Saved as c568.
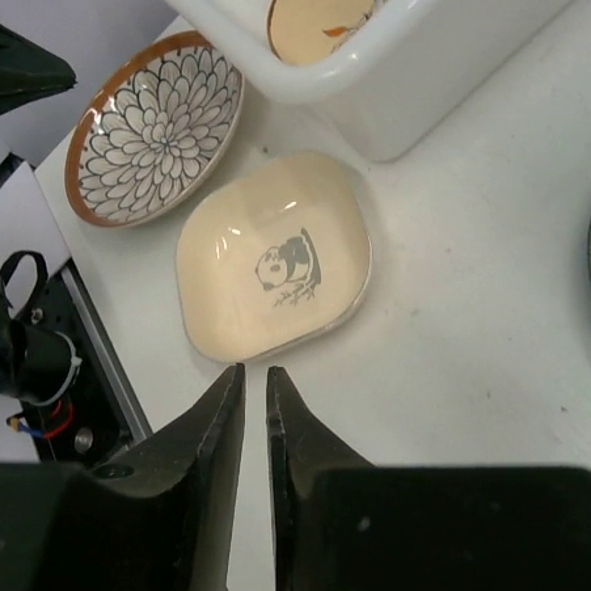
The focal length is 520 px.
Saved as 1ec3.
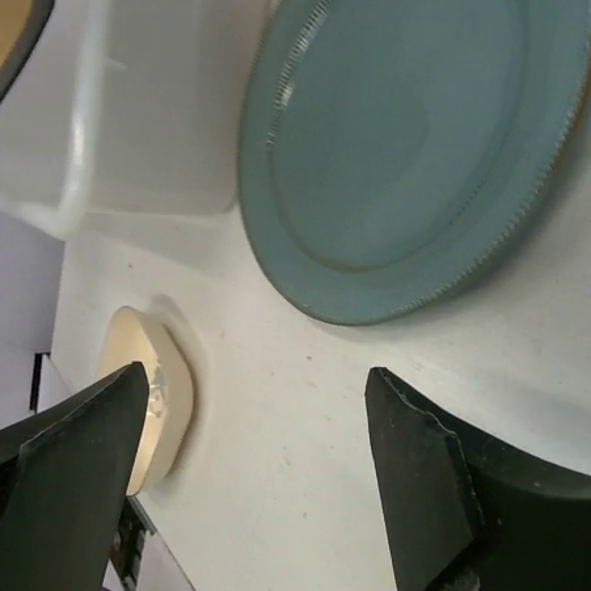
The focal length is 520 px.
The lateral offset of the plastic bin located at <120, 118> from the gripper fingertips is 8.3 cm to the left.
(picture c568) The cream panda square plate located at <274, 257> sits 24.5 cm from the gripper's fingertips.
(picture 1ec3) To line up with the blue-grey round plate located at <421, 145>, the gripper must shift right.
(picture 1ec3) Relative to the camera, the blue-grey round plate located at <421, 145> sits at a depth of 24.2 cm.
